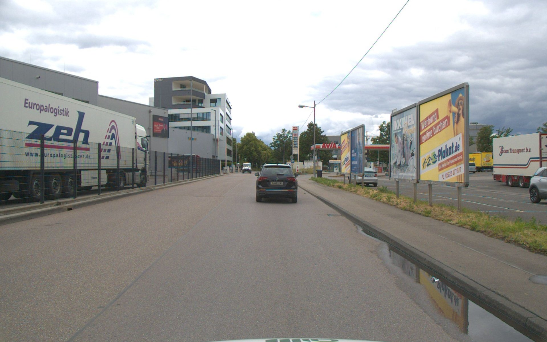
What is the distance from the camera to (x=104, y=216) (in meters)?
13.8

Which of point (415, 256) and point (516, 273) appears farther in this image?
point (415, 256)

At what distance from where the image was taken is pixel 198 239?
9.60 metres

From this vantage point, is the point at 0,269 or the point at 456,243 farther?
the point at 456,243

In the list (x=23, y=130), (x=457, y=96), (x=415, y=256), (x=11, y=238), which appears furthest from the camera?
(x=23, y=130)

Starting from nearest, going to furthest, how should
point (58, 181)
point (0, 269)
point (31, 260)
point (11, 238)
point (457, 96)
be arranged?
point (0, 269) → point (31, 260) → point (11, 238) → point (457, 96) → point (58, 181)

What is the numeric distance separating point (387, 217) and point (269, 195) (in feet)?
22.0

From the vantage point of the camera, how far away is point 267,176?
18996 millimetres

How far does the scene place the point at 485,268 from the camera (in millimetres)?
6659

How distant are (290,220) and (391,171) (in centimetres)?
841

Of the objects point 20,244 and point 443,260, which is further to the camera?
point 20,244

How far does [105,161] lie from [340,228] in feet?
49.8

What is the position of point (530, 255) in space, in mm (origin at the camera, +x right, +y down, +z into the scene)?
(4075, 1349, 7433)

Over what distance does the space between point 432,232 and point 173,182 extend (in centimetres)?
2677

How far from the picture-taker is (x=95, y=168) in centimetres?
2158

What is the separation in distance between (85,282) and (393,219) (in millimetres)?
8810

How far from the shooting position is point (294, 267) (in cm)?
706

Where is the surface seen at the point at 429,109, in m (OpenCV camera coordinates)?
(5.11, -1.90, 15.53)

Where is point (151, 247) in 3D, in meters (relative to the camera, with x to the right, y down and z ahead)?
(-2.33, 1.40, 8.50)

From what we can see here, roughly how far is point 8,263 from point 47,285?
175cm

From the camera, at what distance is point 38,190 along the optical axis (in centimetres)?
1416

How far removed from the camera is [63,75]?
4281cm

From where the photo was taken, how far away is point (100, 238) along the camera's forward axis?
9694 mm
